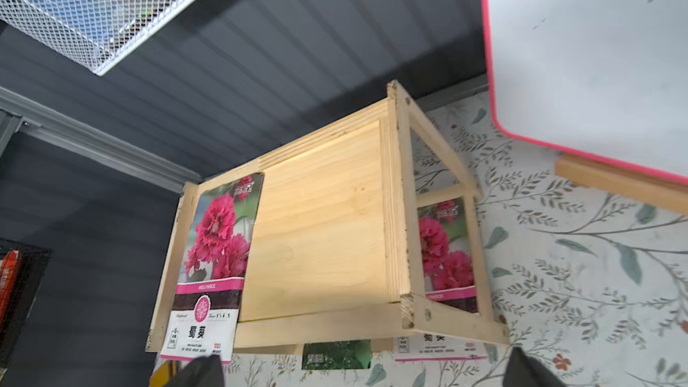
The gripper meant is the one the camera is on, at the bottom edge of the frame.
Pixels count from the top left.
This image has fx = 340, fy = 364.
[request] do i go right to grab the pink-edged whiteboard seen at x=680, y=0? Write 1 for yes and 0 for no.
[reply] 1
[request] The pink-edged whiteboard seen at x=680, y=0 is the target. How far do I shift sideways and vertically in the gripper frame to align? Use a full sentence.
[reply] In the gripper's own frame, pointing the fingers straight at the pink-edged whiteboard seen at x=680, y=0 calls for a shift of 21.4 cm right and 8.5 cm up.
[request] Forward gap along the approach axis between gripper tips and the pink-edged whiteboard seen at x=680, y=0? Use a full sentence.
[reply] The gripper's remaining advance to be level with the pink-edged whiteboard seen at x=680, y=0 is 20.2 cm.
